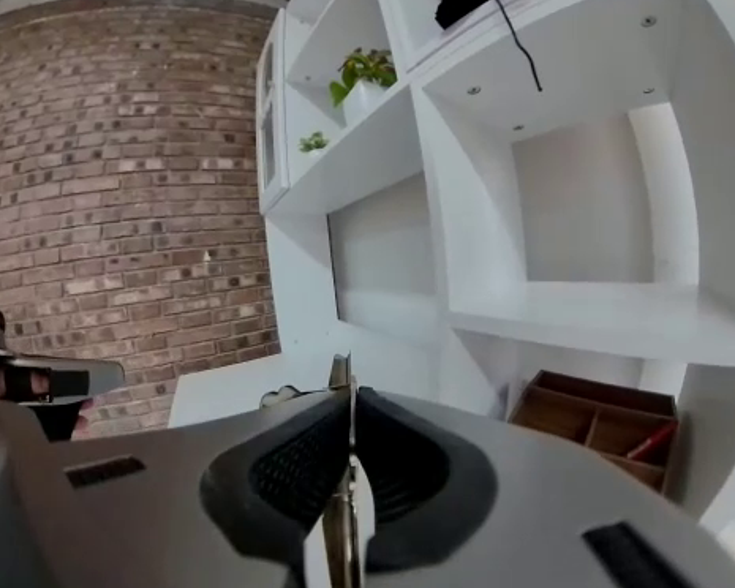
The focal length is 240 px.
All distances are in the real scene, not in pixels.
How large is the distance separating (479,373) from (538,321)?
0.414 feet

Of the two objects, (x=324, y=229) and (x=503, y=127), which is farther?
(x=324, y=229)

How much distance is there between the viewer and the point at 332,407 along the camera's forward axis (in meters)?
0.095

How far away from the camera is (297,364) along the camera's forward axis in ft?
2.407

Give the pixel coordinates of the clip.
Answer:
(340,495)

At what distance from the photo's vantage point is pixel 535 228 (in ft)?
1.239

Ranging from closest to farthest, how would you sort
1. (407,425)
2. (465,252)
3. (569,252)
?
1. (407,425)
2. (465,252)
3. (569,252)

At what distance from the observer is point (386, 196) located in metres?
0.714

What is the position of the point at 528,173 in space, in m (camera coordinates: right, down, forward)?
(0.294, -0.212, 0.353)

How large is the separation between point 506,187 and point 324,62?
0.525 metres

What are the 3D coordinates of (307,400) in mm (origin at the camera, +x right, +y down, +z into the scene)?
(-26, 47, 98)

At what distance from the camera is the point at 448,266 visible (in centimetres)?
21.8

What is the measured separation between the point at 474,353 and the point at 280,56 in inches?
32.56

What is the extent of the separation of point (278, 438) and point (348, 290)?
3.087 ft

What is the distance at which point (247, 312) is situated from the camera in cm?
86.4

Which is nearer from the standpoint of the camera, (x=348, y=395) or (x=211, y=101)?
(x=348, y=395)

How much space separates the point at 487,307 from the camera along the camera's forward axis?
0.225 metres

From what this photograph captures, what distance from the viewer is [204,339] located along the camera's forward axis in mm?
772
